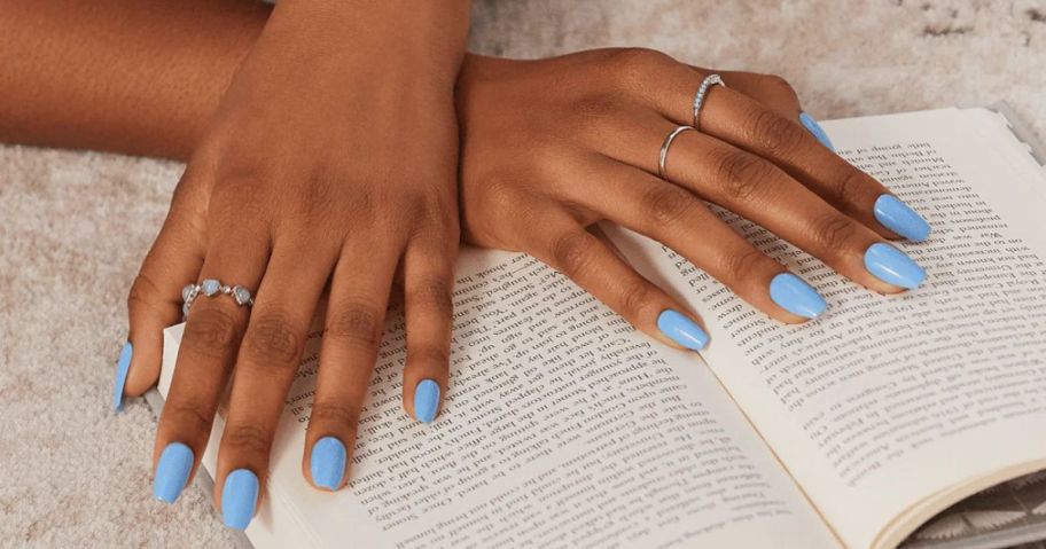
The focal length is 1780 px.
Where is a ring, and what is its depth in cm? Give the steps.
Pixel: (213, 291)
Edges: (181, 295), (249, 292)
Size in pixels = √((249 - 181)² + (295 - 292)²) = 68 px
Actual size ≈ 2.0 cm
Depth = focal length · actual size / size in pixels = 1780 · 2.0 / 68 = 52.4 cm
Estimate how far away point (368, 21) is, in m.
0.587
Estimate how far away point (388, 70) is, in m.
0.579
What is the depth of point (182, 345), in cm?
51.4
